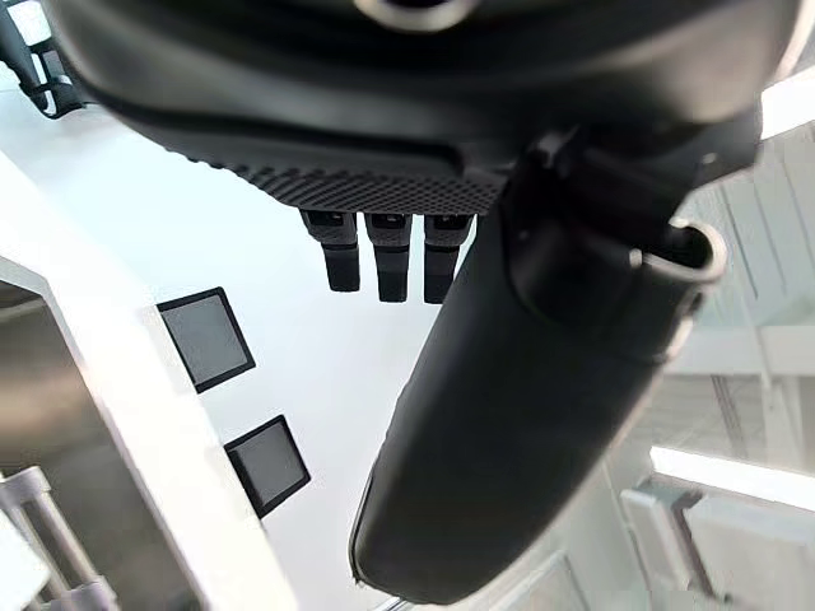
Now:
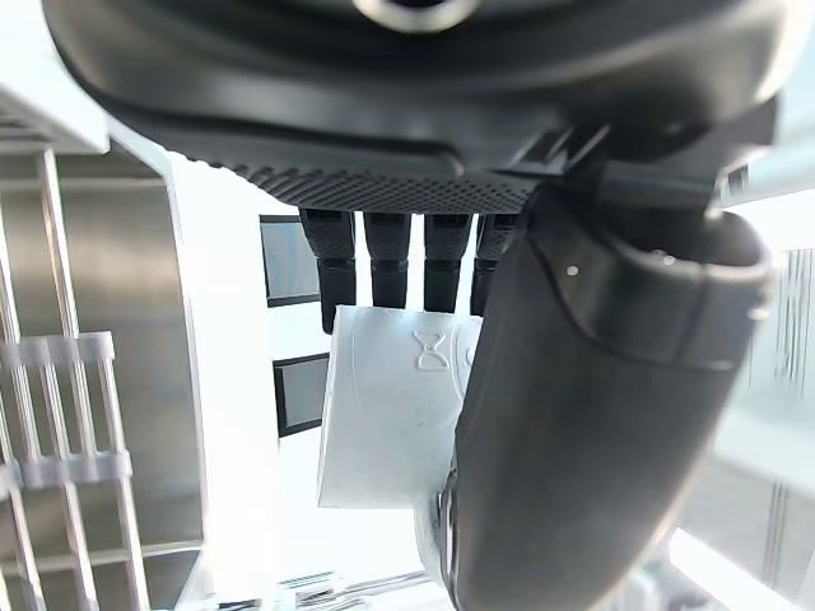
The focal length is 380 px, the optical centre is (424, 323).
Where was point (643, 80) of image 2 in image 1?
on the gripper
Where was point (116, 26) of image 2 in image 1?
on the gripper
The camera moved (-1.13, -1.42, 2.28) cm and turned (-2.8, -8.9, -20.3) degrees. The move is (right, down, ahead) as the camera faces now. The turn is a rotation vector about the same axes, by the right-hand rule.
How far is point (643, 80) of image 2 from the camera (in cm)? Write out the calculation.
Match in image 1: it moves with the camera, so can't triangulate
Estimated depth ≈ 4.2 cm
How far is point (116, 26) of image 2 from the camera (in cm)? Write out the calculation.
Match in image 1: it moves with the camera, so can't triangulate
Estimated depth ≈ 3.9 cm
